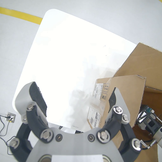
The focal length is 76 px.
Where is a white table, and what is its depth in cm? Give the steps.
Pixel: (59, 55)
Endpoints: (50, 122), (92, 24)
Size in the image = sqrt((92 - 50)^2 + (122 - 24)^2) = 107 px
True size ≈ 59.7 cm
Distance from the camera = focal length * true size / size in the image = 76 * 59.7 / 107 = 42.4 cm
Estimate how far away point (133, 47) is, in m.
0.440
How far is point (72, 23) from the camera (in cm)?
40.4
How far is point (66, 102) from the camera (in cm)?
41.3
